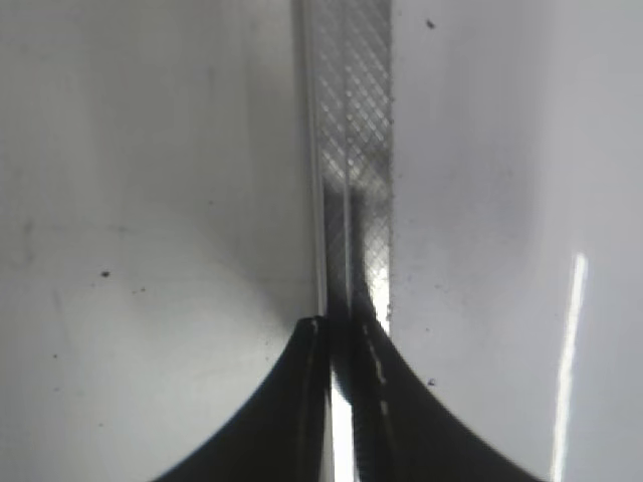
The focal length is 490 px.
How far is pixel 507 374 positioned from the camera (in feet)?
0.403

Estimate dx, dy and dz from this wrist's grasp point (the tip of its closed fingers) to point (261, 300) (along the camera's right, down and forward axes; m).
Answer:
(-0.016, -0.019, -0.012)

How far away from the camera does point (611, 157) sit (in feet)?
0.383

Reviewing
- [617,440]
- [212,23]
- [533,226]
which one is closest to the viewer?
[212,23]

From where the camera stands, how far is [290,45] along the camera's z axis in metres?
0.093

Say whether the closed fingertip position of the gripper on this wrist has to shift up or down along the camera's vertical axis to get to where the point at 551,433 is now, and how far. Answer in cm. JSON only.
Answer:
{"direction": "down", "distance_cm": 2.2}

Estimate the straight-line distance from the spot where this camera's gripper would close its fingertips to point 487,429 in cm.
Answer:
4.7

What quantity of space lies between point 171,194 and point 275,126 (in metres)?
0.025

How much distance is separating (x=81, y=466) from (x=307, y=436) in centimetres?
7.5

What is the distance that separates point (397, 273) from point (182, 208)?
1.89 inches

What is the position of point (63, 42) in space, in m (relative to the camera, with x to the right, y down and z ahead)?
(-0.048, -0.034, 0.094)

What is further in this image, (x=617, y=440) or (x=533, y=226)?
(x=617, y=440)

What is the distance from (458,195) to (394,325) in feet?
0.108

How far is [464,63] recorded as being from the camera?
0.099m

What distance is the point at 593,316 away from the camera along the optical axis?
0.125 m

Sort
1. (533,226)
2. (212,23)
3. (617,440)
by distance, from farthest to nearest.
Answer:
1. (617,440)
2. (533,226)
3. (212,23)

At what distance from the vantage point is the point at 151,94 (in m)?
0.096

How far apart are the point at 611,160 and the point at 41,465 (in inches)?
6.01

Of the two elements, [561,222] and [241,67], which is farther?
[561,222]

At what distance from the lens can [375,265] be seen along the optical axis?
0.106 metres

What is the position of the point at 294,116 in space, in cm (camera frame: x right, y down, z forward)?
(-0.5, -2.1, 9.7)

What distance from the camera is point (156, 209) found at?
0.101 meters

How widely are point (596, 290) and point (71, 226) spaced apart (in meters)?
0.122

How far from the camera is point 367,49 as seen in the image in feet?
0.309

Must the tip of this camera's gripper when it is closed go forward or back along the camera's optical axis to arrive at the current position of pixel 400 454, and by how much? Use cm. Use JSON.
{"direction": "back", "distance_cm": 5.2}

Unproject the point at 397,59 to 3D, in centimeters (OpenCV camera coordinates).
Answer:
(1.5, -3.2, 9.6)
